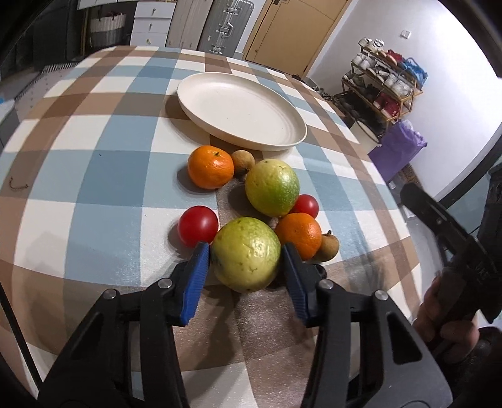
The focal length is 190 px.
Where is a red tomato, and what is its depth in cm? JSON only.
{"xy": [198, 225], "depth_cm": 12.4}
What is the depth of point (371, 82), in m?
1.232
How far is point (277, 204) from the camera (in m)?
0.154
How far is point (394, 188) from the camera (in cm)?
117.0
